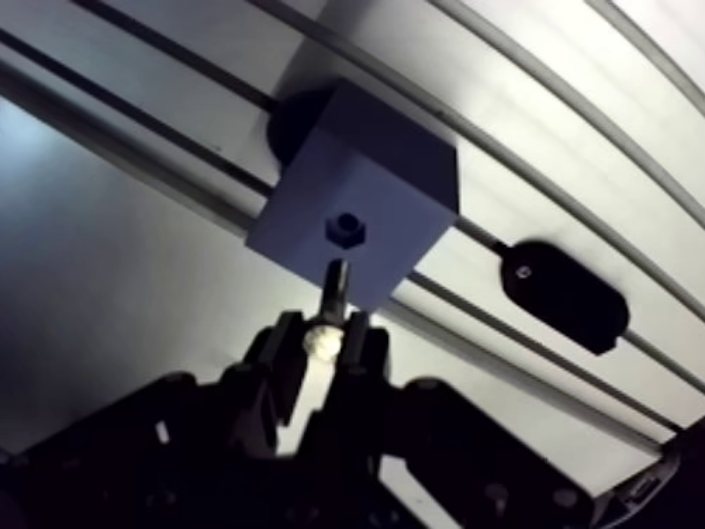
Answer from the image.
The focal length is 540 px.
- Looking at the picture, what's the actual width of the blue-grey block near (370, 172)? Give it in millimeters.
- Around 74 mm across.
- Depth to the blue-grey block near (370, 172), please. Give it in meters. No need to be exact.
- It's roughly 0.23 m from the lens.
